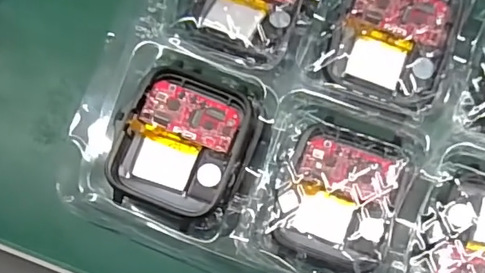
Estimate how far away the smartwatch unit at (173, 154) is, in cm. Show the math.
Edge pixels: (202, 82), (158, 208)
Actual size ≈ 4.2 cm
Size in pixels = √((202 - 158)² + (208 - 82)²) = 133 px
Focal length ≈ 490 px
Distance = focal length × actual size / size in pixels = 490 × 4.2 / 133 = 15.5 cm
